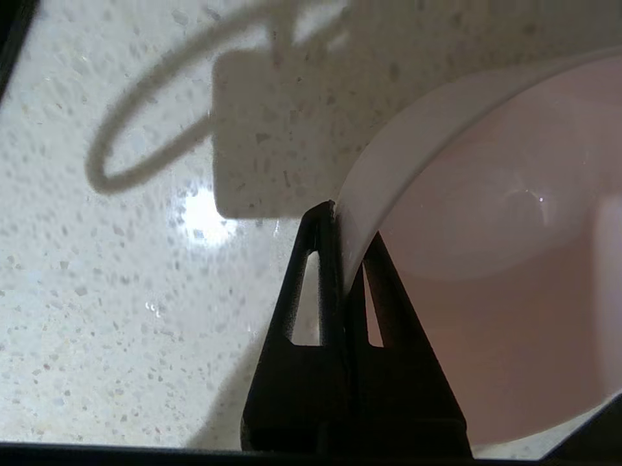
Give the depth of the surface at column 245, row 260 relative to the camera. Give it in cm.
approximately 18.1 cm
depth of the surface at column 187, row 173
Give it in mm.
approximately 162 mm
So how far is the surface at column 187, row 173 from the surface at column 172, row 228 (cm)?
approximately 2.6 cm
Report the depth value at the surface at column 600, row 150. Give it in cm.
approximately 16.1 cm
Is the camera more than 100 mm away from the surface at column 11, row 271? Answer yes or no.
yes
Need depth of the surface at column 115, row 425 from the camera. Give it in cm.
approximately 21.4 cm
